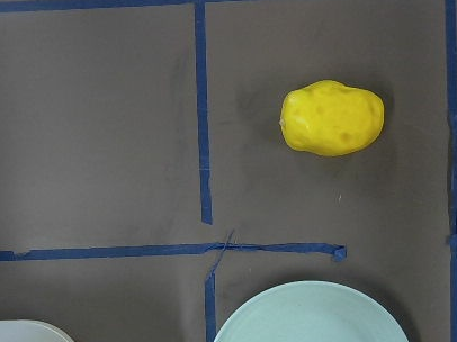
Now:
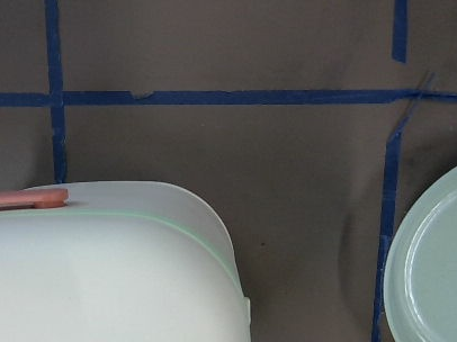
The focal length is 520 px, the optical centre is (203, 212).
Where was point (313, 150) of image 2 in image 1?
[151, 289]
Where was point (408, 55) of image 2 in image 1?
[213, 219]
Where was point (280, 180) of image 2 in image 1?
[128, 312]
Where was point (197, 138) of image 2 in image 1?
[64, 283]
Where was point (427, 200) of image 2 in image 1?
[232, 325]
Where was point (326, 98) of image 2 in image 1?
[157, 251]
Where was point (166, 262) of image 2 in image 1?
out of view
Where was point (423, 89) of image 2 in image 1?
[227, 242]
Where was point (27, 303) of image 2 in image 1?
out of view
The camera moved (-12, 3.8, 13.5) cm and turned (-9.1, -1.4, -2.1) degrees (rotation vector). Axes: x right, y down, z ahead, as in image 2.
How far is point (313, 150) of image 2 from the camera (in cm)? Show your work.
Same point in image 1: (151, 289)
Lens distortion: small
With the camera's turn undone = (151, 289) rotated by (9.1, 1.4, 2.1) degrees = (163, 204)
Shift in x = 163 − 313 = -150 px
Pixels from centre = 163 − 203 = -40 px
Depth = (focal length × move right − pixels from centre × move ahead) / shift = (520 × (-12) − (-40) × 13.5) / (-150) = (-6240 − (-540)) / (-150) = -5700 / (-150) = 38.0 cm
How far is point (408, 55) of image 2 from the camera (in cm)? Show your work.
Same point in image 1: (213, 219)
Lens distortion: small
With the camera's turn undone = (213, 219) rotated by (9.1, 1.4, 2.1) degrees = (227, 136)
Shift in x = 227 − 408 = -181 px
Pixels from centre = 227 − 203 = 24 px
Depth = (focal length × move right − pixels from centre × move ahead) / shift = (520 × (-12) − 24 × 13.5) / (-181) = (-6240 − 324) / (-181) = -6564 / (-181) = 36.3 cm
